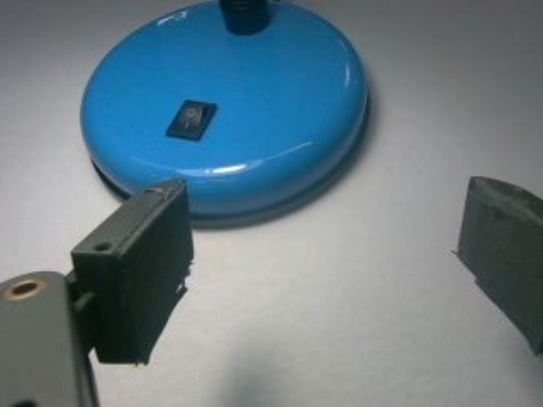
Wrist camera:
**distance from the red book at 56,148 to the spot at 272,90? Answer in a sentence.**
The camera can't see the red book from here.

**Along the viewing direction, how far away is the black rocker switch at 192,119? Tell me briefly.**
0.157 metres or so.

